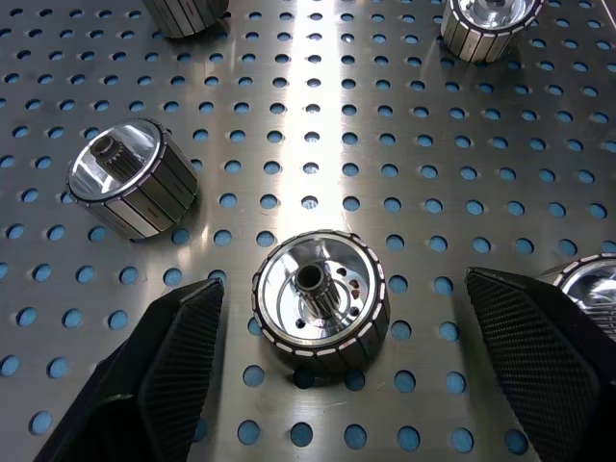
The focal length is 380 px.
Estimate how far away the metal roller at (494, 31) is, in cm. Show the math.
True size ~ 3.2 cm
Edges: (441, 31), (523, 31)
Size in the image = 523 - 441 = 82 px
Depth = focal length * true size / size in the image = 380 * 3.2 / 82 = 14.8 cm
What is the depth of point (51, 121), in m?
0.15
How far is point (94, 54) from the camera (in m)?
0.17
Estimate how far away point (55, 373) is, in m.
0.11
